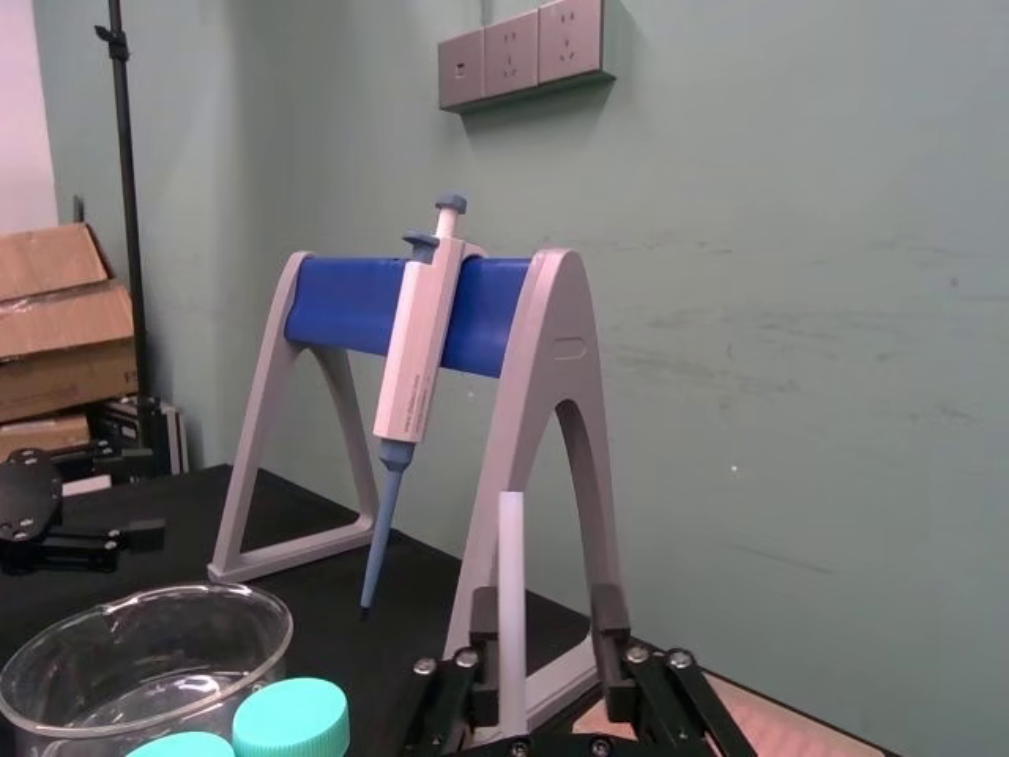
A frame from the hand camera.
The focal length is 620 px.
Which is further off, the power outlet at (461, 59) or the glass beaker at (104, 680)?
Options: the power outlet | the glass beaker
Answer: the power outlet
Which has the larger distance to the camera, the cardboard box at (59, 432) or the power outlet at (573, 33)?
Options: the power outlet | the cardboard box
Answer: the cardboard box
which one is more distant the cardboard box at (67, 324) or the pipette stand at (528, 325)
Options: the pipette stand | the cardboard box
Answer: the cardboard box
